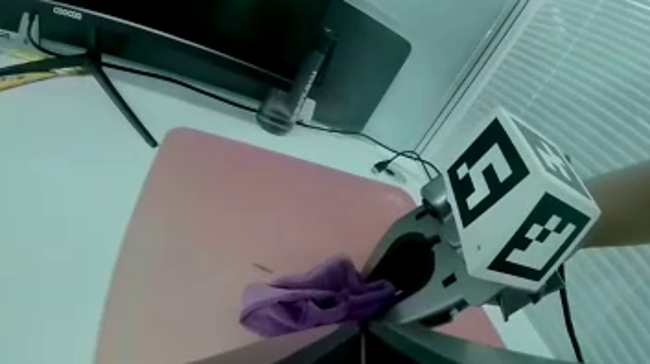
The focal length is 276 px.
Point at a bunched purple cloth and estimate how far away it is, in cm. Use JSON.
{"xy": [316, 298], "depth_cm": 19.7}
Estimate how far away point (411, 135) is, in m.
0.751
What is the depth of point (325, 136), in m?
0.580
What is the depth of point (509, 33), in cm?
61.9
